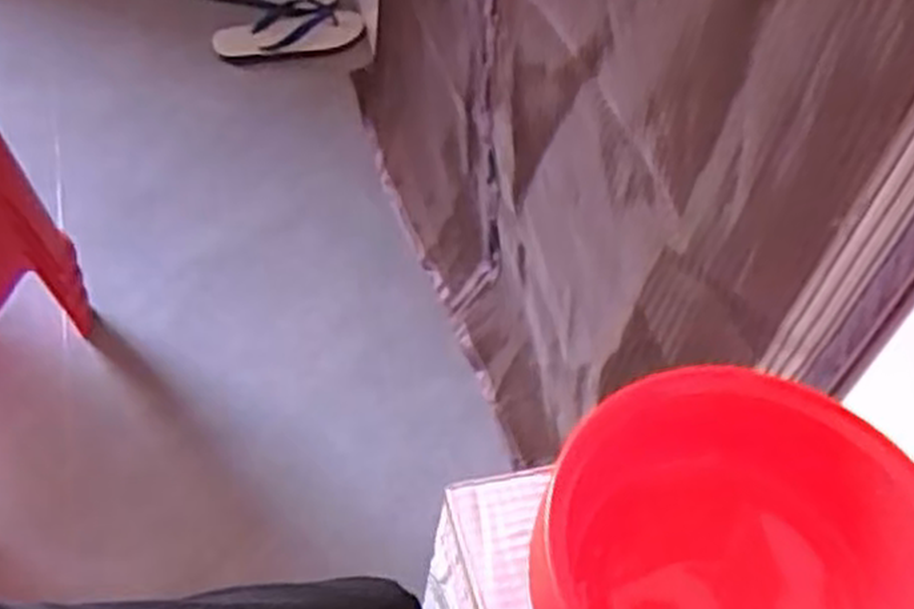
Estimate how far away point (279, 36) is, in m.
1.629
